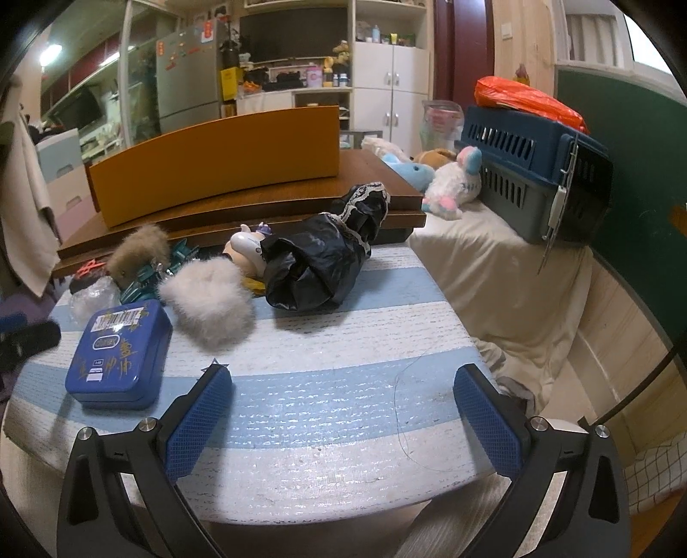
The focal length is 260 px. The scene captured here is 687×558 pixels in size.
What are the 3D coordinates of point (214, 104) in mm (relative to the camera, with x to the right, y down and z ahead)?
(-931, -1353, 1383)

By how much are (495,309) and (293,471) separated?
0.633 m

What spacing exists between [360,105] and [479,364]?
2.022 meters

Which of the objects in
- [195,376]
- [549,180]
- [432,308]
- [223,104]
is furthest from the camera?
[223,104]

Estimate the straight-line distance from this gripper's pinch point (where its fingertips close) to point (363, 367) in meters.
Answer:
0.012

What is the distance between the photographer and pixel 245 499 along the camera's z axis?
0.232 feet

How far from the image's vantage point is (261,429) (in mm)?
95

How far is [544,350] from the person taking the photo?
60.3 cm

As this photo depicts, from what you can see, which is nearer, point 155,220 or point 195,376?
point 195,376

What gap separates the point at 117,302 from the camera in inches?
5.18

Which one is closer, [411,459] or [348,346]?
[411,459]

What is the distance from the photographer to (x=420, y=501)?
0.239 feet

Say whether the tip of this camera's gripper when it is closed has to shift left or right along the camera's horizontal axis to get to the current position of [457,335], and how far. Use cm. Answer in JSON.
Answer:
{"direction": "right", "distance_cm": 6.2}

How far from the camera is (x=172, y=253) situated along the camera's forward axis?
16.3 cm

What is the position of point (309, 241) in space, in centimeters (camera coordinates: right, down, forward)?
(-1.7, -2.6, 12.9)

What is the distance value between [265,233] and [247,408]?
11.7cm

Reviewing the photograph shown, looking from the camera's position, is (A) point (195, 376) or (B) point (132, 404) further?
(A) point (195, 376)

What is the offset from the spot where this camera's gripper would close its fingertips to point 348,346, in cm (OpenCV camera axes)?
(0.2, -1.0, 0.2)

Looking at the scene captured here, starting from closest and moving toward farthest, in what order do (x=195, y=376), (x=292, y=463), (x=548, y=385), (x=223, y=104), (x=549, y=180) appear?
(x=292, y=463) → (x=195, y=376) → (x=549, y=180) → (x=548, y=385) → (x=223, y=104)

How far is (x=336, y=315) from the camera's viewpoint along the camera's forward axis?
14.8cm

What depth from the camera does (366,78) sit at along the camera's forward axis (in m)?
1.442

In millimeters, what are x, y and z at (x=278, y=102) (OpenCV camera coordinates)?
(-474, -1390, 1528)

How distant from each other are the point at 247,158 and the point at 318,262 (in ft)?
0.455

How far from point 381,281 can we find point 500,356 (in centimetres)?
62.8

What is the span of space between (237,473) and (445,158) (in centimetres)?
89.7

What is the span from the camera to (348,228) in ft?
0.468

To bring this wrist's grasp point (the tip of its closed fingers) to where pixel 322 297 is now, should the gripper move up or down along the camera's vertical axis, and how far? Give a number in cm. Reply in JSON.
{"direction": "up", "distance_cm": 3.4}
